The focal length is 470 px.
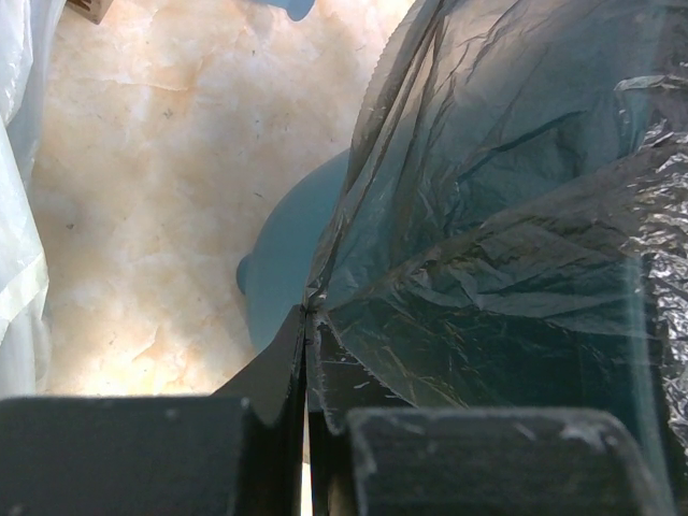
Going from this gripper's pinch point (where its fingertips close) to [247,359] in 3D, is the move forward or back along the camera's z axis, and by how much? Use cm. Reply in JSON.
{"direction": "forward", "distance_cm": 18.2}

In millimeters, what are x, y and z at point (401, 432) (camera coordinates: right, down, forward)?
(4, 12, 33)

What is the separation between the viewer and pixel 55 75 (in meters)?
0.275

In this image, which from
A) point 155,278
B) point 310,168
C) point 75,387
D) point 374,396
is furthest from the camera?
point 310,168

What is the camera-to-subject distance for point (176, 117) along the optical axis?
0.315 metres

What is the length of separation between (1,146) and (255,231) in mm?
217

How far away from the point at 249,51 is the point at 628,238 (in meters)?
0.323

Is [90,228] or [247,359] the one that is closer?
[90,228]

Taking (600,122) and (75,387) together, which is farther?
(75,387)

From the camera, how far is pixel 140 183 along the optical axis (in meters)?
0.299

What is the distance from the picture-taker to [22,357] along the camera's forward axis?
16.0cm

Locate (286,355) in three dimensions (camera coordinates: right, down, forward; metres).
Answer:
(-0.013, 0.021, 0.102)

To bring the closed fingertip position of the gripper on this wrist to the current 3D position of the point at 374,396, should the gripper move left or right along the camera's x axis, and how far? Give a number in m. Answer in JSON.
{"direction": "right", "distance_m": 0.017}

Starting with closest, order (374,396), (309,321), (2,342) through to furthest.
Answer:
(374,396) → (309,321) → (2,342)

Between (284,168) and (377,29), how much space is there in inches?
6.64

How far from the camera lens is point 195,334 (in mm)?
311

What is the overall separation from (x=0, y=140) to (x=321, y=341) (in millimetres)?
110

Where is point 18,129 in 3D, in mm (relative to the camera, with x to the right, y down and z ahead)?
(-118, -47, 159)

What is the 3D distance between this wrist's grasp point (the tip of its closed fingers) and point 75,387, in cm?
20.2

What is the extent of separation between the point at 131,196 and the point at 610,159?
276 millimetres

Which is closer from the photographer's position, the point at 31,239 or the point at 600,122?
the point at 600,122

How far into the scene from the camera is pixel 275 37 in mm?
363

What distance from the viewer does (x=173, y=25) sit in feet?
1.046

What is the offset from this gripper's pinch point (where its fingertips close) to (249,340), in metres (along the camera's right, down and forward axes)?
(-0.057, 0.040, 0.183)

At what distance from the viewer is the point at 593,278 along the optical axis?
0.328ft

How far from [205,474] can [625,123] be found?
10.6cm

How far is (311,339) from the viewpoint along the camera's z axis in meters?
0.115
